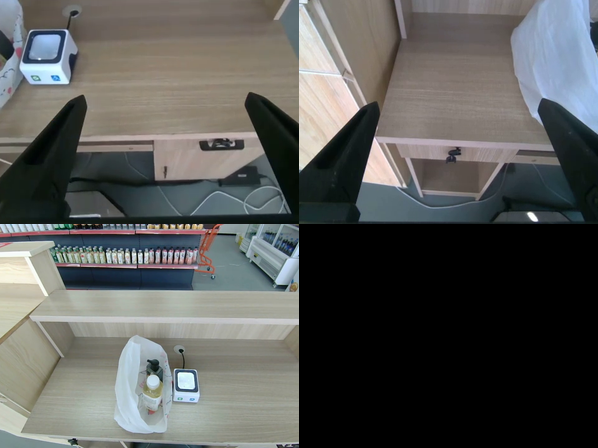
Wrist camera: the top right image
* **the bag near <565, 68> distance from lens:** 15.2 inches
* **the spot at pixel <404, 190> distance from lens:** 39.8 inches
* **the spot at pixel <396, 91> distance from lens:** 18.9 inches
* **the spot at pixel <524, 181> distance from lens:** 41.9 inches
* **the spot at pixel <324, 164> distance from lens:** 3.3 inches
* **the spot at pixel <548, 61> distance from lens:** 16.2 inches
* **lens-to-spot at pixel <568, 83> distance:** 15.2 inches
